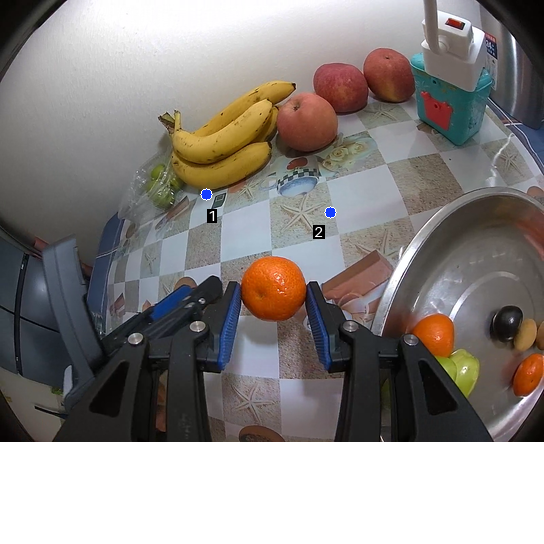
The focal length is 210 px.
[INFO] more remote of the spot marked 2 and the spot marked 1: The spot marked 1
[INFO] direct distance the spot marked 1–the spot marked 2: 202 millimetres
